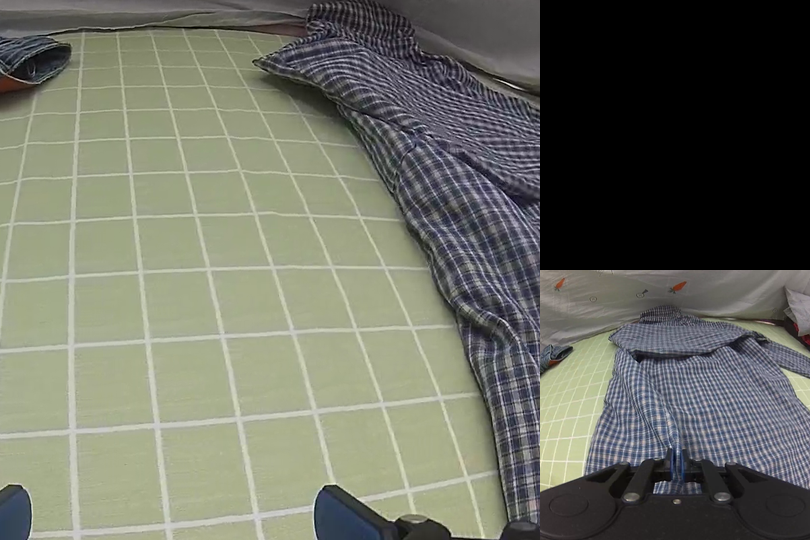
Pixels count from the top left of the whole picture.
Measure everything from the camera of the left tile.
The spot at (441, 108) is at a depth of 51.0 cm.
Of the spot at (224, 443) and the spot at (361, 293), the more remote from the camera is the spot at (361, 293).
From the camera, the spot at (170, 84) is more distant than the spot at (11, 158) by 11.2 cm.
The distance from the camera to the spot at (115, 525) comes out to 17.5 cm.
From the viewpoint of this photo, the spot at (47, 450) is 18.9 cm away.
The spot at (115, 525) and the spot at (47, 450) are 4.6 cm apart.
